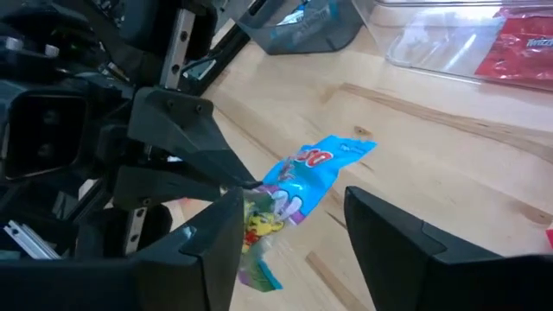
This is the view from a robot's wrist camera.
Gripper needs to face the red candy packet at (519, 57). What's the shift across and up/down?
Answer:
right: 0.180 m and up: 0.050 m
How far does the TCP still need to travel forward to reach the level of the red candy packet at (519, 57)?
Answer:
roughly 0.135 m
